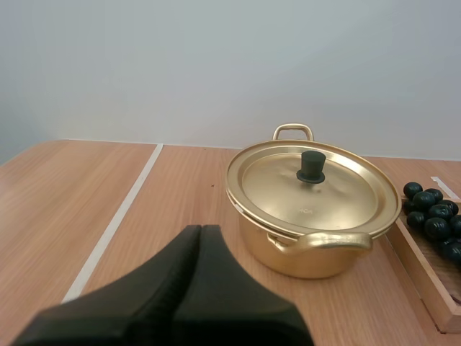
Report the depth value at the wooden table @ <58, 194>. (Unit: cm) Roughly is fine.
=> Approx. 37cm
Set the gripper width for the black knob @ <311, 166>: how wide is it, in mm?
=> Approx. 21mm
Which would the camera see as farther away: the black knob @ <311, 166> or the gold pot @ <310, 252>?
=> The black knob
